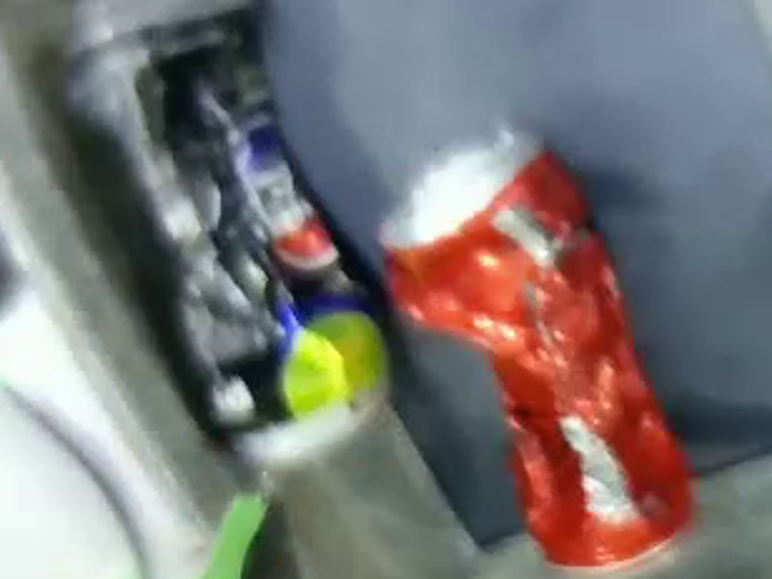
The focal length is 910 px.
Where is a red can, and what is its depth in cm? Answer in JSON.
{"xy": [540, 357], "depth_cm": 24.2}
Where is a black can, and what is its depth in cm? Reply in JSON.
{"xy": [251, 281], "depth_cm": 23.8}
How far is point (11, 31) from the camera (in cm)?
21.4
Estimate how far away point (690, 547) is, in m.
0.29
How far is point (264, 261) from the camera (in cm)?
24.0
